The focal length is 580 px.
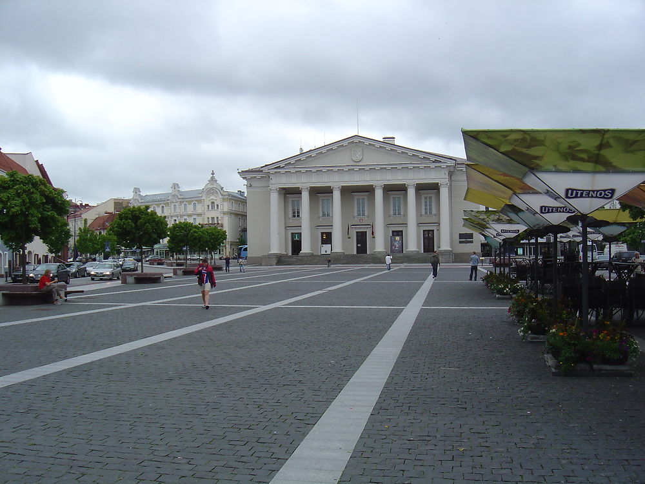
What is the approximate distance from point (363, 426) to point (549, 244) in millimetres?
30568

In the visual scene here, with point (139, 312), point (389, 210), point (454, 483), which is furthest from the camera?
point (389, 210)

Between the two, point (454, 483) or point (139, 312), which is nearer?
point (454, 483)

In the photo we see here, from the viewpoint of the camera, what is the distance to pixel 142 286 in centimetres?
3120

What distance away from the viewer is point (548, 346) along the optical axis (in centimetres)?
800

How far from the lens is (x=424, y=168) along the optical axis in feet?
235

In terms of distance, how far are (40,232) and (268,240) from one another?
183 feet

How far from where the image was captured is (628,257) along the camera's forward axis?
4269cm

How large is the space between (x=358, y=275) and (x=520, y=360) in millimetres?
31227

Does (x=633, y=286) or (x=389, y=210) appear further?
(x=389, y=210)

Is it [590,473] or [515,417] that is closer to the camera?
[590,473]

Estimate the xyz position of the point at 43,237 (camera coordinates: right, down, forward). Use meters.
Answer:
(-11.49, -0.17, 23.75)

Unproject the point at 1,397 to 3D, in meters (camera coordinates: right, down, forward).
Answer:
(-3.80, 1.84, 6.84)

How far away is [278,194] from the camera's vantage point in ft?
250

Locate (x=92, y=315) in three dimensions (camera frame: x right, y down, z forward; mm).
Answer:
(-6460, 2057, 16203)

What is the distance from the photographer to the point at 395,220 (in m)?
75.4

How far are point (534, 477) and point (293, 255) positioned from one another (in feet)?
228

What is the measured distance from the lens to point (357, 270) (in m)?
50.8

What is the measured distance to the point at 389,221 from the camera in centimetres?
7575

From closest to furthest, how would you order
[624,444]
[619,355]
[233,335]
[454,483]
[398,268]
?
[454,483] → [624,444] → [619,355] → [233,335] → [398,268]

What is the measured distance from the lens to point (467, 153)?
26.0ft

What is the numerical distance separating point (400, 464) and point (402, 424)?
40.6 inches

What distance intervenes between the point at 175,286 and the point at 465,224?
15.2 m
